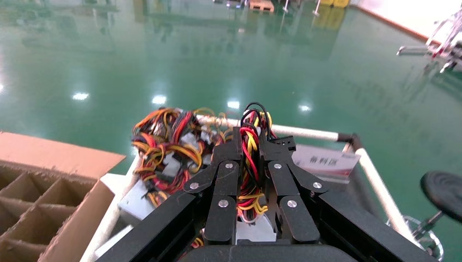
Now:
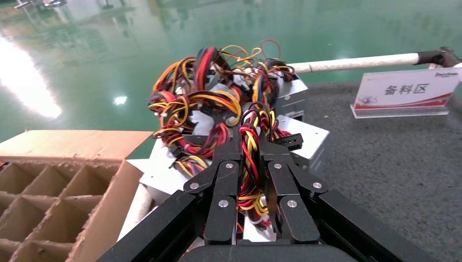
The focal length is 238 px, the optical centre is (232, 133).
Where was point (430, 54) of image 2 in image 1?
[345, 137]
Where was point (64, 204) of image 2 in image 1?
[38, 211]
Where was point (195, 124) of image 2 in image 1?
[166, 165]
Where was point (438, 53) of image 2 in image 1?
[351, 137]
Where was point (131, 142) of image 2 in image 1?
[105, 163]
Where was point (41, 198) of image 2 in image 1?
[15, 202]
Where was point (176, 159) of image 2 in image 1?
[147, 192]
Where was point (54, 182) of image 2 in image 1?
[25, 189]
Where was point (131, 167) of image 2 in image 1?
[104, 187]
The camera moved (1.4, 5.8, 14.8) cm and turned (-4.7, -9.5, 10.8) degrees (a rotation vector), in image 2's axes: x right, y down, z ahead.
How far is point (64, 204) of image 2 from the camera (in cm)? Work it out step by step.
Match in image 1: (38, 211)
Lens distortion: small
Corrected for the turn = (38, 211) rotated by (4.7, 9.5, -10.8) degrees = (113, 210)
Parallax in x = 113 - 64 = 49 px
Pixels from centre = 113 - 232 = -119 px
Depth = (focal length × move right - pixels from centre × move ahead) / parallax = (238 × 1.4 - (-119) × 14.8) / 49 = (333.2 - (-1761.2)) / 49 = 2094.4 / 49 = 42.7 cm
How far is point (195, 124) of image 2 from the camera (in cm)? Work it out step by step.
Match in image 1: (166, 165)
Lens distortion: small
Corrected for the turn = (166, 165) rotated by (4.7, 9.5, -10.8) degrees = (212, 152)
Parallax in y = 152 - 124 = 28 px
Pixels from centre = 152 - 133 = 19 px
Depth = (focal length × move down - pixels from centre × move ahead) / parallax = (238 × 5.8 - 19 × 14.8) / 28 = (1380.4 - 281.2) / 28 = 1099.2 / 28 = 39.3 cm
